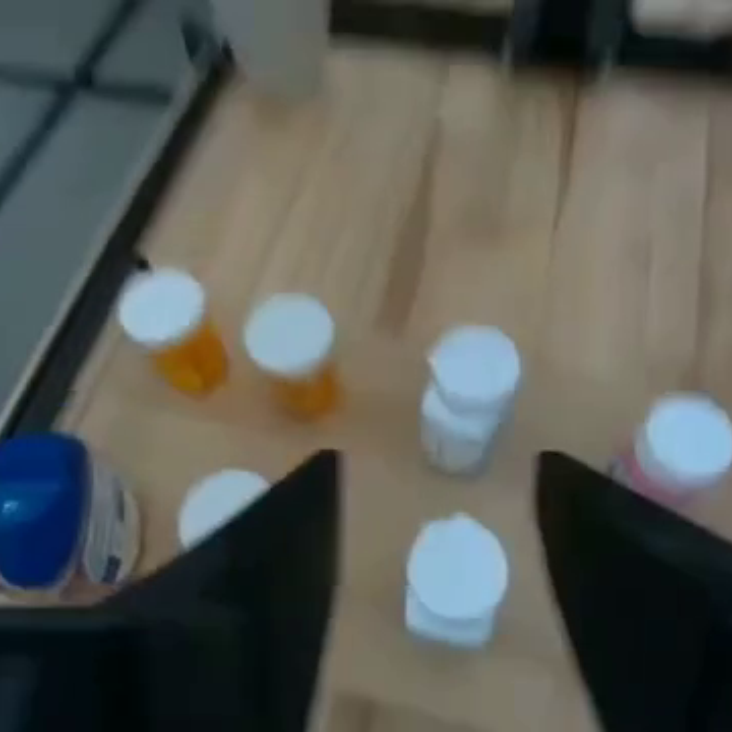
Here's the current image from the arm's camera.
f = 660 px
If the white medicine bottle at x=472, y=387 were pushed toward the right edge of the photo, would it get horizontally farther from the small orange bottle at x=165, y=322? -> yes
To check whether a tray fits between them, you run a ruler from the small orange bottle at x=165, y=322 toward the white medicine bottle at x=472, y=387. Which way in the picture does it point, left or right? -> right
